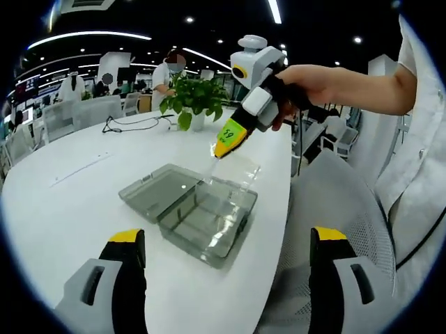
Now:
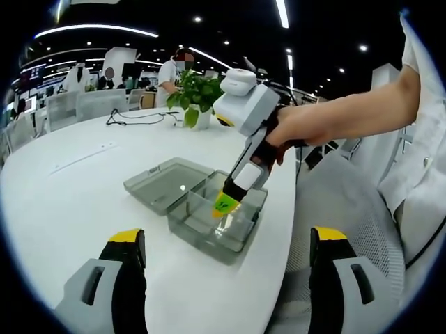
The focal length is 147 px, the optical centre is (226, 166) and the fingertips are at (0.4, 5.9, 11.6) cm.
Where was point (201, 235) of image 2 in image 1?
[189, 241]
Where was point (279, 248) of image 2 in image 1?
[270, 251]
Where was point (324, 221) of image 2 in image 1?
[319, 222]
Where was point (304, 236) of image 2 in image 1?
[296, 238]
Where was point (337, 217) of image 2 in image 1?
[332, 217]
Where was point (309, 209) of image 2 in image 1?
[304, 209]
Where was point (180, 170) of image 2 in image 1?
[172, 176]
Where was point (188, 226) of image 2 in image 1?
[177, 234]
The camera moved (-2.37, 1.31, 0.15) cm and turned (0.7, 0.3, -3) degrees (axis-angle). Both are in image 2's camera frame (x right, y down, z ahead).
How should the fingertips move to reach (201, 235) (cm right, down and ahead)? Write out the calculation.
In image 1: (189, 241)
Lens distortion: too large to triangulate
Depth by eye ≈ 16.5 cm
Right of the camera ≈ -3.1 cm
Down from the camera ≈ 8.6 cm
Offset = (right, down, depth) - fingertips = (-3.1, 8.6, 16.5) - (0.4, 5.9, 11.6) = (-3.5, 2.7, 4.9) cm
Between the fingers? no
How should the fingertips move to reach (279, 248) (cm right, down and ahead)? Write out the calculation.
In image 1: (270, 251)
Lens distortion: too large to triangulate
Depth by eye ≈ 20.9 cm
Right of the camera ≈ 9.1 cm
Down from the camera ≈ 14.1 cm
Offset = (right, down, depth) - fingertips = (9.1, 14.1, 20.9) - (0.4, 5.9, 11.6) = (8.7, 8.2, 9.3) cm
Between the fingers? no
